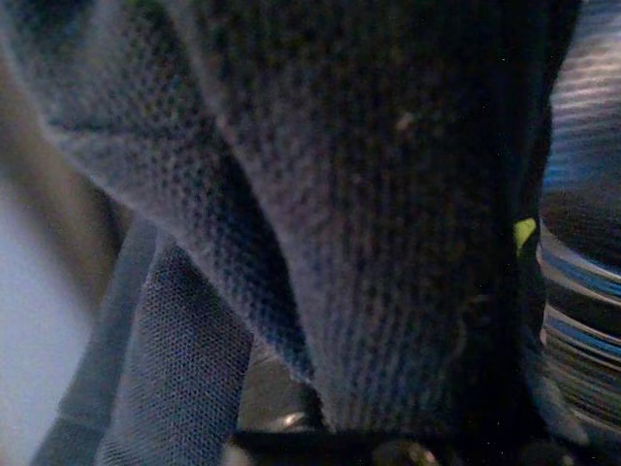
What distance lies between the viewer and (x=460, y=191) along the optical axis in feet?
0.201

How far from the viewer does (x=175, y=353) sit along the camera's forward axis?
82 millimetres

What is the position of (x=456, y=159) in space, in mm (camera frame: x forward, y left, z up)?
(61, -22, 11)

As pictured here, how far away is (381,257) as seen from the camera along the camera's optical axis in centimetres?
6.2

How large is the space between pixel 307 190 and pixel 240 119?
0.015 m

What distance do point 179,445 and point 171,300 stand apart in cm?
2.9

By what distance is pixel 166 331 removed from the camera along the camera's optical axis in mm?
82

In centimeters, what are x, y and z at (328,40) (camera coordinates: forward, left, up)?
(5.6, -0.2, 2.7)

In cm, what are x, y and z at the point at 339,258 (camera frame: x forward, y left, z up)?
(6.3, -0.4, -0.5)

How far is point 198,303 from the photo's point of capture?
8.3cm

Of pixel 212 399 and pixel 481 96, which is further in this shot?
pixel 212 399

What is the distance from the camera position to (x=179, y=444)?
8.0 cm

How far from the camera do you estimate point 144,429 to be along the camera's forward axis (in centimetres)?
8.2

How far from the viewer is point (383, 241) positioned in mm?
61

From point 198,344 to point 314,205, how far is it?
42 mm

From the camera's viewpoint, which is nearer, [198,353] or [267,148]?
[267,148]

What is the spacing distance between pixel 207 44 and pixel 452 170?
0.041 meters

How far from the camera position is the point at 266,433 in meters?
0.060

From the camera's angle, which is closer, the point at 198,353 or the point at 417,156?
the point at 417,156

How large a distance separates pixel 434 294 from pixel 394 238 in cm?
1.1
